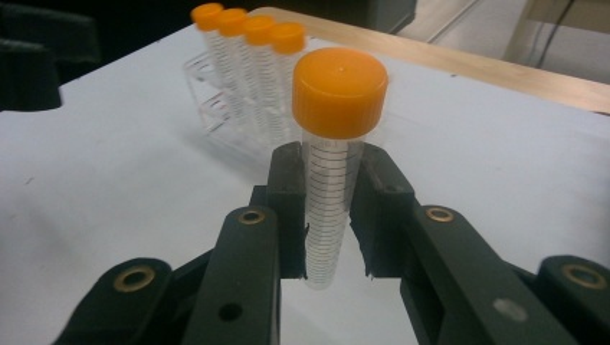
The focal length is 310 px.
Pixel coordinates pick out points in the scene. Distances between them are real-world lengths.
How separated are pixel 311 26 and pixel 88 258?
17.83 inches

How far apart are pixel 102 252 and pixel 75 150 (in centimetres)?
14.0

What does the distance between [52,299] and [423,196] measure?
271 mm

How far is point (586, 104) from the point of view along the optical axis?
0.33 m

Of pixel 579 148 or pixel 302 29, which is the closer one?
pixel 302 29

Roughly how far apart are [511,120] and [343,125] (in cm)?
30.4

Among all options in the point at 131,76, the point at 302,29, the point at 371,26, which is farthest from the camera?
the point at 371,26

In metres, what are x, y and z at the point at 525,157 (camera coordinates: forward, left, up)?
(0.263, -0.187, 0.013)

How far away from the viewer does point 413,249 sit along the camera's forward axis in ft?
0.24

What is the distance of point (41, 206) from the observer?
10.30 inches

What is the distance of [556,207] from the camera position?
8.99 inches

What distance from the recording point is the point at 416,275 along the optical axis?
0.07 metres

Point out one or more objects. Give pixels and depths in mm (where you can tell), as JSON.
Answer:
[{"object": "single tube", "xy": [331, 166], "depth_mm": 72}, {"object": "clear rack", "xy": [216, 108]}]

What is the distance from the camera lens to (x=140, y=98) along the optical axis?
0.37 m

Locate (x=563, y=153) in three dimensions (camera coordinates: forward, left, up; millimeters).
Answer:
(263, -219, 16)

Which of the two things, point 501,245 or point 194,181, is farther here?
point 194,181

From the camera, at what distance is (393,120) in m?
0.31

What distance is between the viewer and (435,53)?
429 millimetres
